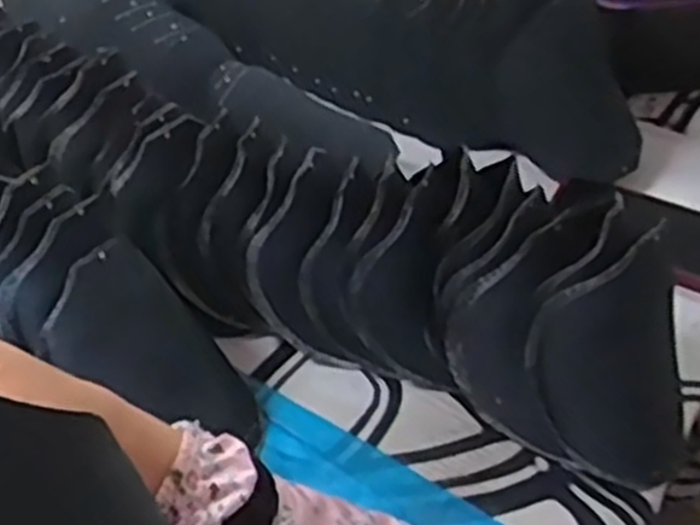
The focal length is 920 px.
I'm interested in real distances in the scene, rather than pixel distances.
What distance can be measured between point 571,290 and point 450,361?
0.310 feet

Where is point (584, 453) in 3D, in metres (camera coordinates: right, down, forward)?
(0.130, 0.107, 0.542)

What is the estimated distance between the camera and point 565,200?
73.5 cm

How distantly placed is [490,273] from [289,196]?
4.96 inches

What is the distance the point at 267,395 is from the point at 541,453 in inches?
6.58

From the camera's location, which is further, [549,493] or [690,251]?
[690,251]

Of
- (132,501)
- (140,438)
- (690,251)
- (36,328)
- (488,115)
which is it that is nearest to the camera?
(132,501)

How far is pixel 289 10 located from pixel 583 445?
0.48 m

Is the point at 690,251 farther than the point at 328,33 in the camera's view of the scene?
No

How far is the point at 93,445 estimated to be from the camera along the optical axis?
200 millimetres

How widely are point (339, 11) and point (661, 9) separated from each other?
0.26 metres

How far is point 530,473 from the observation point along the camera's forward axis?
553 millimetres

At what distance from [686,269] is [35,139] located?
1.498 ft

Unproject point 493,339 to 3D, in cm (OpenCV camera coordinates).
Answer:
(8.0, 4.3, 53.7)

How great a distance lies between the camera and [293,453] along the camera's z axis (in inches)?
21.63

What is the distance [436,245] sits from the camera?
0.54m

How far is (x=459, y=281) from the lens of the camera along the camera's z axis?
53.1 cm

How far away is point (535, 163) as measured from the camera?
0.76 metres

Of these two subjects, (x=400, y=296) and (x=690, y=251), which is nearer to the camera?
(x=400, y=296)

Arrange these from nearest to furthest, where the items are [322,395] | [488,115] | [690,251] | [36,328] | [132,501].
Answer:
[132,501] → [36,328] → [322,395] → [690,251] → [488,115]

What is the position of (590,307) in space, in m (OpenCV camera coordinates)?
(0.126, 0.023, 0.508)

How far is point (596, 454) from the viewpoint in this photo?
539 mm

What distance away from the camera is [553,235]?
52.0 centimetres
